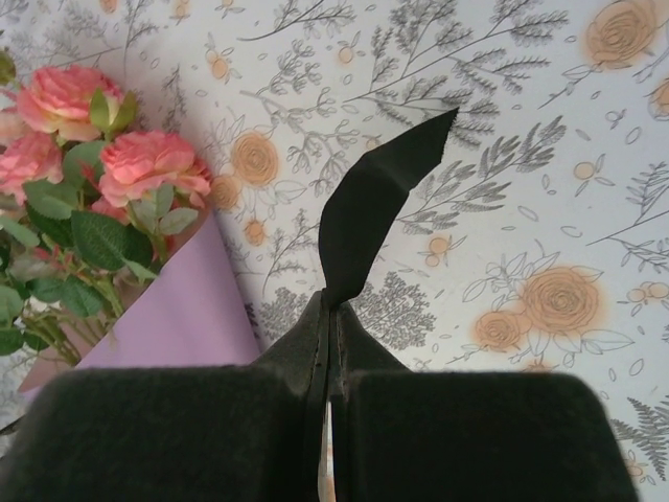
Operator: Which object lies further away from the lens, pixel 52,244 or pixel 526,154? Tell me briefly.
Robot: It's pixel 52,244.
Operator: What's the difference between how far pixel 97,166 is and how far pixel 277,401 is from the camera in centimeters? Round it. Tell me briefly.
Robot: by 26 cm
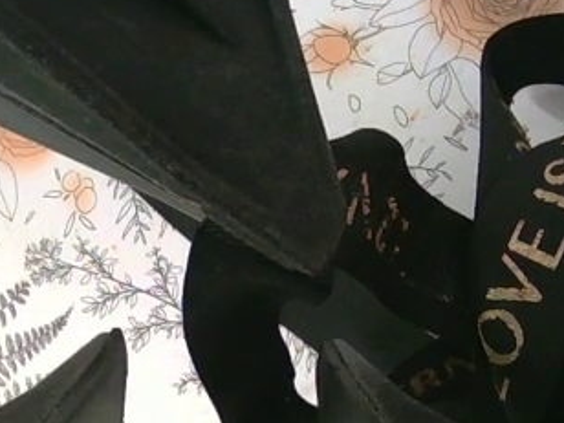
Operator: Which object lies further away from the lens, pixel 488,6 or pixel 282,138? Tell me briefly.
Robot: It's pixel 488,6.
